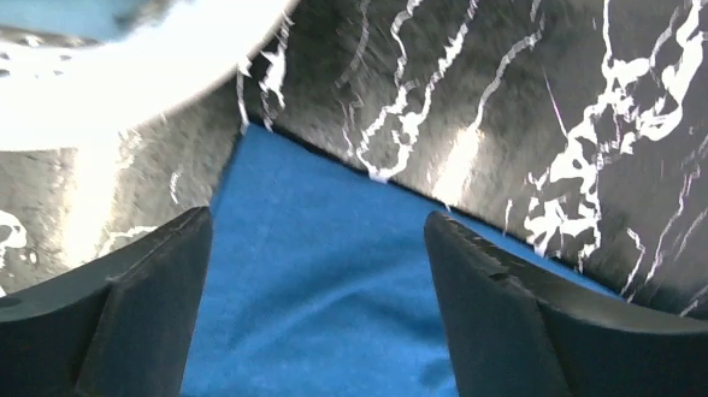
Prompt: Hey, is the blue cloth seen at (318, 347) within 17 cm of your fingertips right now?
[A] No
[B] Yes
Response: B

Prompt: The white basket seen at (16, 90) on the left side of the tool?
[A] No
[B] Yes
Response: B

Prompt: Compute the depth of the white basket in camera coordinates.
[A] 10.0 cm
[B] 16.5 cm
Response: A

